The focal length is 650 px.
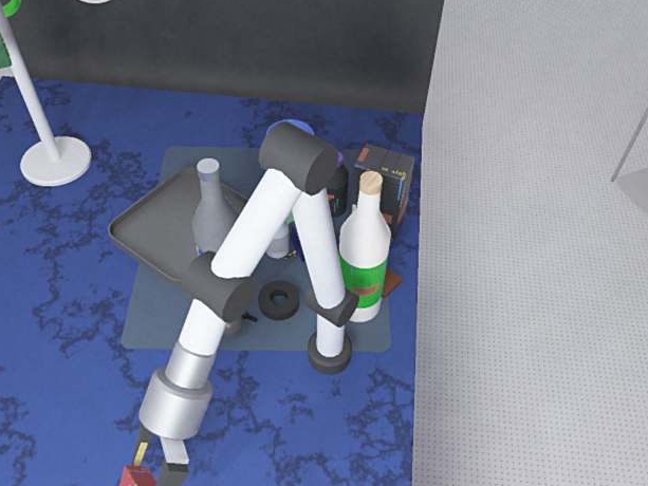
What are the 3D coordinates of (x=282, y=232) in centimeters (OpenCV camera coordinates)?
(-7.2, -1.7, 112.4)

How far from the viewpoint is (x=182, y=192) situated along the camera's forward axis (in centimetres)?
126.7

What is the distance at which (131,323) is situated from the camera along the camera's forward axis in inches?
42.42

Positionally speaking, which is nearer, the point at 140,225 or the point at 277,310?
the point at 277,310

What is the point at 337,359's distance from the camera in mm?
1002

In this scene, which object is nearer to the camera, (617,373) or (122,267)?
(122,267)

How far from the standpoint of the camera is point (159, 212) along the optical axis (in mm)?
1232

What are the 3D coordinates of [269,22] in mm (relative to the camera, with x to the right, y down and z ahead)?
(-119, -477, 1395)

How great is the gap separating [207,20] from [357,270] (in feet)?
2.446

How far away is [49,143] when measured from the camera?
126.3 centimetres

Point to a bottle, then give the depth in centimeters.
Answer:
[365, 248], 94.2 centimeters

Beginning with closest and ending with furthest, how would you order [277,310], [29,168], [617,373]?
[277,310] < [29,168] < [617,373]

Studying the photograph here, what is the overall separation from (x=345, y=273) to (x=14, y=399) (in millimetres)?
542

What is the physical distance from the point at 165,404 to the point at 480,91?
2.113m

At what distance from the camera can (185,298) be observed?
111.2 cm

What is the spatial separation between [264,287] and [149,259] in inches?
8.82

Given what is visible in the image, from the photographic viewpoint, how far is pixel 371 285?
1012 millimetres

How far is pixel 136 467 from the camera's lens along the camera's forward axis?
76.5 centimetres
